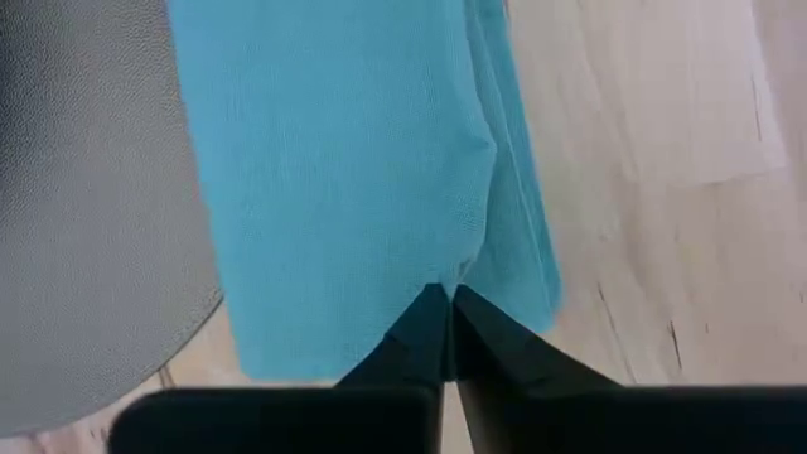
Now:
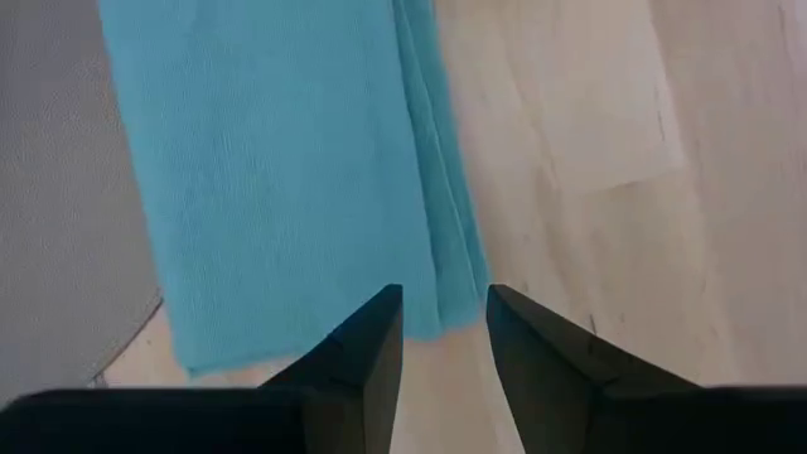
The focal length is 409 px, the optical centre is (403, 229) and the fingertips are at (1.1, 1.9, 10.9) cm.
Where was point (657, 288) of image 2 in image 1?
[750, 295]
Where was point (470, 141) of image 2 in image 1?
[544, 138]
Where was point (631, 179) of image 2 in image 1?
[724, 177]
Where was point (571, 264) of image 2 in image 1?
[653, 267]
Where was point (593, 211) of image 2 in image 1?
[679, 211]
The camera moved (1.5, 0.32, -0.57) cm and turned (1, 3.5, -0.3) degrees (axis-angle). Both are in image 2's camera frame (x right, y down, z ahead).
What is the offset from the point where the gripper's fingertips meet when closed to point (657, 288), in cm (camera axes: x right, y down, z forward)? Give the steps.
Match in image 1: (750, 295)
Lens distortion: small
Without the rotation = (750, 295) rotated by (-1, -3.5, 0.3) degrees = (710, 301)
Shift in x = 710 - 657 = 53 px
Pixels from centre = 710 - 403 = 307 px
Depth = (focal length * move right - pixels from centre * move ahead) / shift = (409 * 1.5 - 307 * (-0.57)) / 53 = (613.5 - (-174.99)) / 53 = 788.49 / 53 = 14.9 cm
Right of the camera = (x - centre x) * depth / focal length = (657 - 403) * 14.9 / 409 = 9.3 cm
Down from the camera = (y - centre y) * depth / focal length = (288 - 229) * 14.9 / 409 = 2.1 cm
From the fingertips = (right, down, depth) - fingertips = (9.3, 2.1, 14.9) - (1.1, 1.9, 10.9) = (8.2, 0.2, 4.0) cm
If I closed now, would that point be between the fingertips? no
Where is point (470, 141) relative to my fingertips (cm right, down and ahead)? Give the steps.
Match in image 1: (544, 138)
Lens distortion: small
Without the rotation = (544, 138) rotated by (-1, -3.5, 0.3) degrees = (517, 148)
Shift in x = 517 - 470 = 47 px
Pixels from centre = 517 - 403 = 114 px
Depth = (focal length * move right - pixels from centre * move ahead) / shift = (409 * 1.5 - 114 * (-0.57)) / 47 = (613.5 - (-64.98)) / 47 = 678.48 / 47 = 14.4 cm
Right of the camera = (x - centre x) * depth / focal length = (470 - 403) * 14.4 / 409 = 2.4 cm
Down from the camera = (y - centre y) * depth / focal length = (141 - 229) * 14.4 / 409 = -3.1 cm
From the fingertips = (right, down, depth) - fingertips = (2.4, -3.1, 14.4) - (1.1, 1.9, 10.9) = (1.3, -5.0, 3.5) cm
If I closed now, would that point be between the fingertips? no
